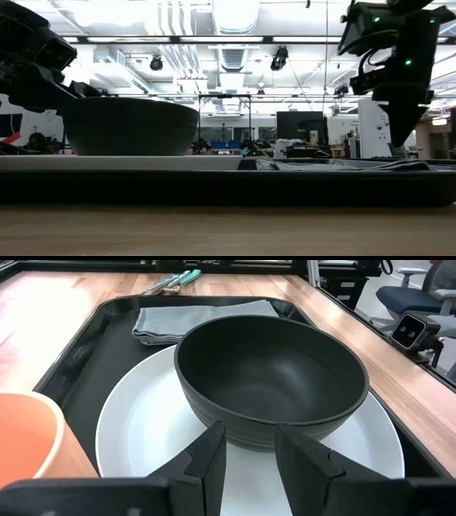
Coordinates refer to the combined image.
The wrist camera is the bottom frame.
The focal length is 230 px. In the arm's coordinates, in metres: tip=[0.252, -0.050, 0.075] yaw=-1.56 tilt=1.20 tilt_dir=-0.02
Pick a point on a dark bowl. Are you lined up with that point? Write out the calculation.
Dark bowl: pixel (271, 376)
Spot straight below the gripper: (236, 508)
Error right in the image ≈ 0.037 m
Error up in the image ≈ 0.126 m
Image right, in the arm's axes = (cos(yaw), sin(yaw)) = (cos(-1.56), sin(-1.56)) = (0.011, -1.000)
Image up, in the arm's axes = (-sin(yaw), cos(yaw)) = (1.000, 0.011)
Move = error right × image right + error up × image up = 0.037 × (0.011, -1.000) + 0.126 × (1.000, 0.011) = (0.126, -0.036) m
Target = tip + move = (0.252, -0.050) + (0.126, -0.036) = (0.378, -0.086) m
Length of the move = √(0.126² + (-0.036)²) = 0.131 m
Lined up (within 0.02 m)? 0.131 ≥ 0.02, so no
